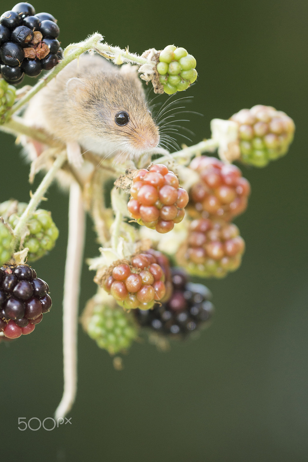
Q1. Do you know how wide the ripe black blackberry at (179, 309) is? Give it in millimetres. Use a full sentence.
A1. The width of the ripe black blackberry at (179, 309) is 21 mm.

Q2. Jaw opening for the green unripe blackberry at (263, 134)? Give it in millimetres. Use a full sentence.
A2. From the image, the width of the green unripe blackberry at (263, 134) is estimated at 17 mm.

